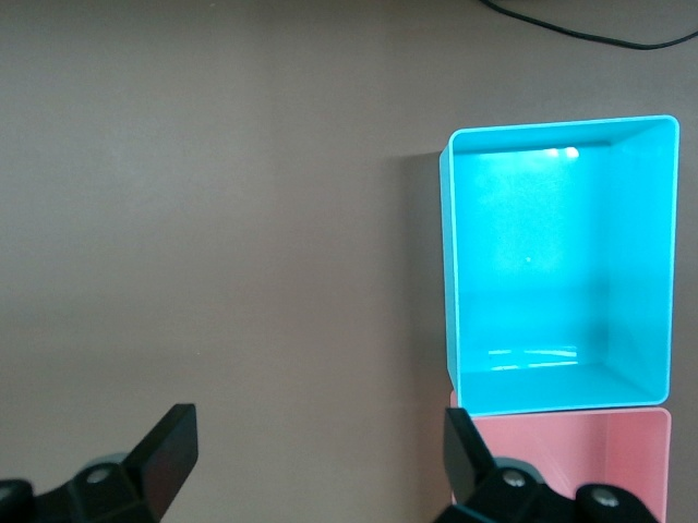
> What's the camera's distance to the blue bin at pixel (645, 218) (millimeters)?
Around 491 mm.
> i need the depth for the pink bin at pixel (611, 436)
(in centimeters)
Around 58.1 cm.
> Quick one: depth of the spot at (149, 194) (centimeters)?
Around 55.1 cm.
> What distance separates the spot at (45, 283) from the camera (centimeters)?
Around 56.7 cm.
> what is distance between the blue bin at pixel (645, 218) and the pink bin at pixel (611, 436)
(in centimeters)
Around 30.7 cm.
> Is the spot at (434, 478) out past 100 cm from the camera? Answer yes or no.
No.
